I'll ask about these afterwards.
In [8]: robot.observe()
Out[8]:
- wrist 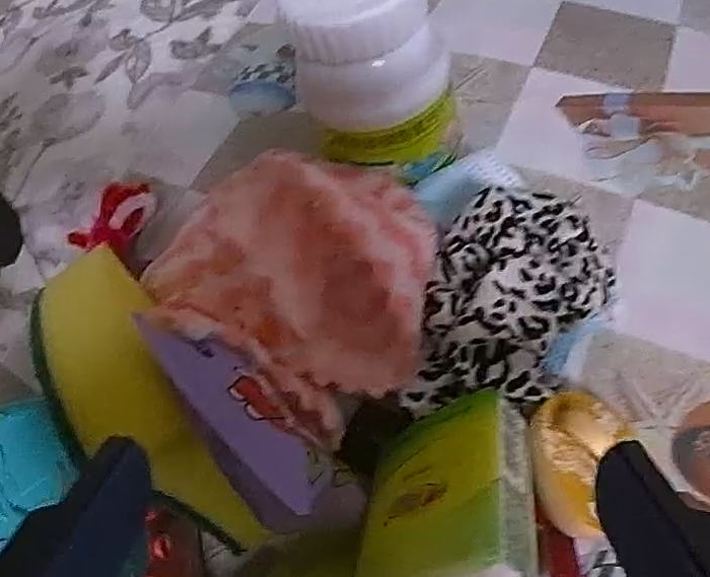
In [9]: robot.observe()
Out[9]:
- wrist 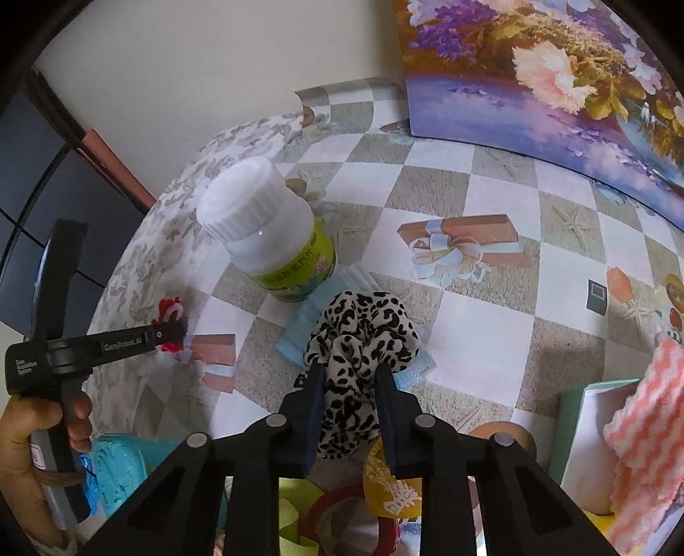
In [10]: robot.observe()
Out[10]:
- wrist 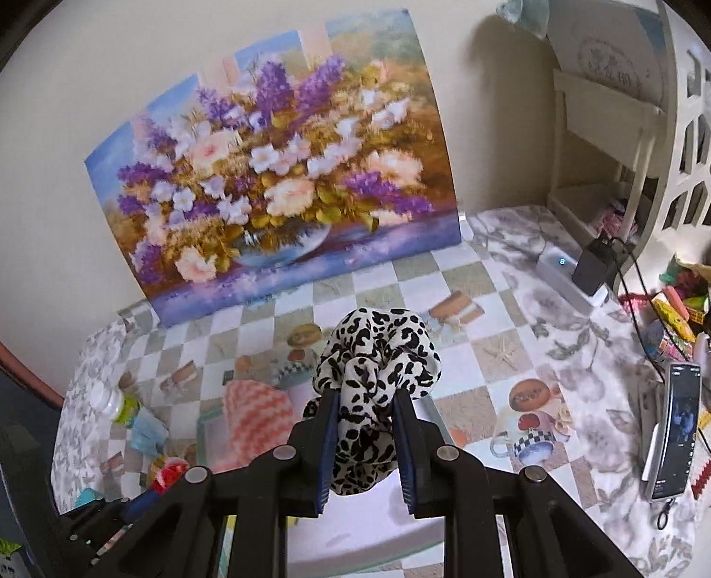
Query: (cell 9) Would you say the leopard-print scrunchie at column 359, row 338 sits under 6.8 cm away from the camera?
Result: nope
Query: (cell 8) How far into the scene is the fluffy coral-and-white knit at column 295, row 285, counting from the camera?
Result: I'd say 17.4 cm.
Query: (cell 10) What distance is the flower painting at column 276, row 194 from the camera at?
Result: About 41.1 cm.
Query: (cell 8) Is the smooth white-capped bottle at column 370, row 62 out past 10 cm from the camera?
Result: yep
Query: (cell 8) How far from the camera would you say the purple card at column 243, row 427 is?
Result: That's 13.7 cm.
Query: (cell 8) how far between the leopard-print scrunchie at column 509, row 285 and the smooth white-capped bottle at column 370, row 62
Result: Roughly 8.6 cm in a straight line.
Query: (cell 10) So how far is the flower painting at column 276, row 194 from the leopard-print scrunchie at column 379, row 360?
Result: Somewhere around 35.5 cm.
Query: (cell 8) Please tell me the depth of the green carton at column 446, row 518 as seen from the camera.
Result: Around 14.8 cm.
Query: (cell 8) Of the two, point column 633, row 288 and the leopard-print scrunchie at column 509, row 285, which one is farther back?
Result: The more distant is point column 633, row 288.
